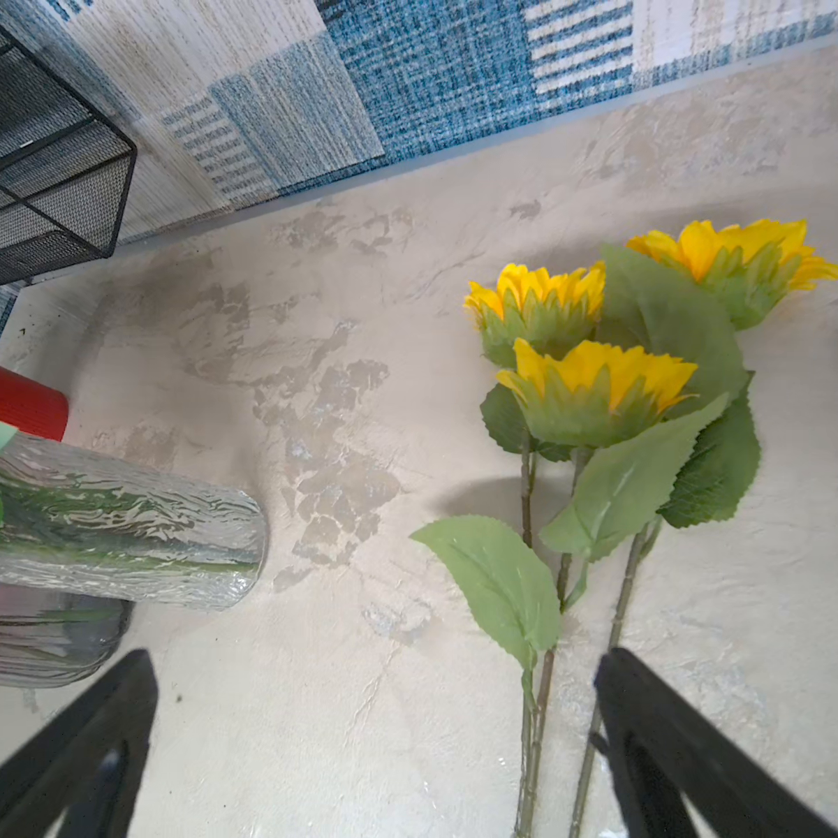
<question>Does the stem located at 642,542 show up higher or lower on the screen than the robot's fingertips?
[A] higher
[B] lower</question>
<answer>A</answer>
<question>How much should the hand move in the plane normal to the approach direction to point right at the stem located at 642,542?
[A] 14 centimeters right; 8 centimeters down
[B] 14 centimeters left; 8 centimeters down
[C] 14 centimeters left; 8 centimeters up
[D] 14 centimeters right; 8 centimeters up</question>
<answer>A</answer>
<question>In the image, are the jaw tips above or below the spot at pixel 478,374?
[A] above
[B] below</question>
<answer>B</answer>
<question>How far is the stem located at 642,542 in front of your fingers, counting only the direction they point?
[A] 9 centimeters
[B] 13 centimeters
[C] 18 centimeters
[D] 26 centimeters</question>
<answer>B</answer>
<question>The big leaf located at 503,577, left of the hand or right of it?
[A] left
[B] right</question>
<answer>B</answer>
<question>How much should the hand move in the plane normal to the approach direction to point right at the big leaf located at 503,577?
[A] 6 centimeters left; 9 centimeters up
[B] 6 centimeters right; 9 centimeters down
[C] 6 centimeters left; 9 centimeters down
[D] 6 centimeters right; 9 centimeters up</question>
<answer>B</answer>
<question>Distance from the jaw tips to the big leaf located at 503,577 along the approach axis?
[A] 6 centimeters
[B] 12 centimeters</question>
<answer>B</answer>
